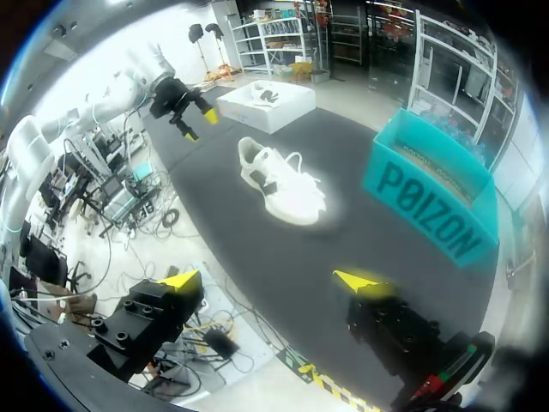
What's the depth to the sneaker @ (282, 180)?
389 millimetres.
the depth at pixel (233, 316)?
899 millimetres.
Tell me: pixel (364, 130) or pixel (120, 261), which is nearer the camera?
Pixel (364, 130).
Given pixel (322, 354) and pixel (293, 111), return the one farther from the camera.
Pixel (293, 111).
